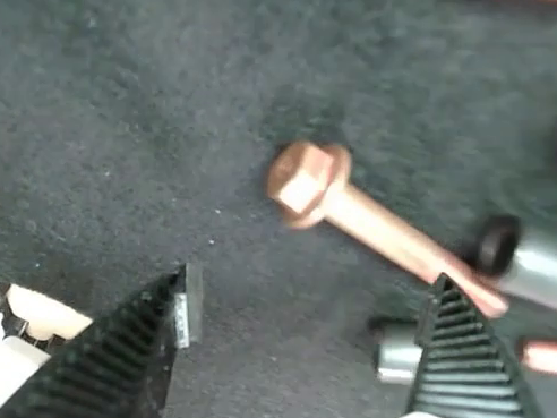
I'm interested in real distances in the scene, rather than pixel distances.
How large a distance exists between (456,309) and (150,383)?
6.4 cm

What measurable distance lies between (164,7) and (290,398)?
0.452 ft

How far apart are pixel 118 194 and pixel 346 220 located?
0.205 ft

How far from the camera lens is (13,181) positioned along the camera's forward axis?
0.467ft

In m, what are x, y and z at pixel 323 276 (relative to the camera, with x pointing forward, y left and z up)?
(0.147, -0.013, -0.019)

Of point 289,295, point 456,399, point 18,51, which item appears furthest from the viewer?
point 289,295

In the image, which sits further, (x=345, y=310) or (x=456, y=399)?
(x=345, y=310)

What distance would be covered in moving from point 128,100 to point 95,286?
0.232ft

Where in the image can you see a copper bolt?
(371, 228)

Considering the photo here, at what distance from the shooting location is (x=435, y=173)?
12.2 centimetres

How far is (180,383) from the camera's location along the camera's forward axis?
7.53 inches

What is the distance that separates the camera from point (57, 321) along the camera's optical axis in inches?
6.77

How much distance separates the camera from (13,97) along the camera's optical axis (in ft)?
0.412

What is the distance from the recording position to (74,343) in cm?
9.5

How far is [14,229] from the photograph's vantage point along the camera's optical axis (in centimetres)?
15.4

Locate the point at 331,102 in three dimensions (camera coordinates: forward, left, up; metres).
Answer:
(0.115, -0.012, 0.024)

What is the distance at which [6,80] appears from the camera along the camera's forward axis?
0.123 meters

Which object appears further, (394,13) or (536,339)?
(536,339)
